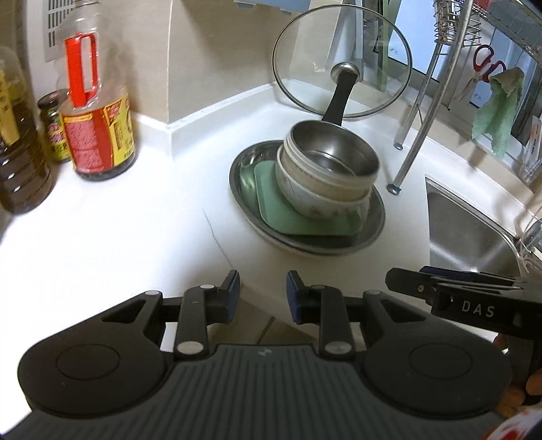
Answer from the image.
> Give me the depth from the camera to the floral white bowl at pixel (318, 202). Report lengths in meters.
It's roughly 0.265 m from the lens.
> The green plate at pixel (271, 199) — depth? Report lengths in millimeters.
It's about 334 mm away.
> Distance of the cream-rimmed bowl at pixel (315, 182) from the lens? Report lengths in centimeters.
Roughly 25.3 cm.
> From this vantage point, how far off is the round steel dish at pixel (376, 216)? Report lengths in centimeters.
The camera is 31.3 cm from the round steel dish at pixel (376, 216).
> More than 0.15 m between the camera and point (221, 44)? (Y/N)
Y
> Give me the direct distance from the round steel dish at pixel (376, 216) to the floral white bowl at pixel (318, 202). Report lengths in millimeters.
About 104 mm, straight-line.
